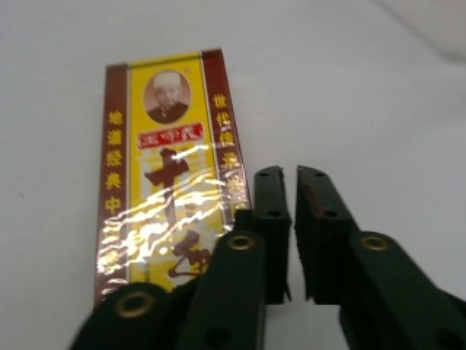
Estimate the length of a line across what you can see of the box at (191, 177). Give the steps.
Actual size: about 6.1 cm
Edges: (101, 174), (245, 179)
Apparent size = sqrt((245 - 101)^2 + (179 - 174)^2) = 144 px
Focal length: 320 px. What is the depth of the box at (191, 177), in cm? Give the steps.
Depth = focal length * actual size / apparent size = 320 * 6.1 / 144 = 13.6 cm
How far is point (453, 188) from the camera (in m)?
0.151
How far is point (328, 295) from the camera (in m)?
0.080
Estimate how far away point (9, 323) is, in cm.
12.8
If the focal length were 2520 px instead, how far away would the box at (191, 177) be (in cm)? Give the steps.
Depth = focal length * actual size / apparent size = 2520 * 6.1 / 144 = 106.8 cm
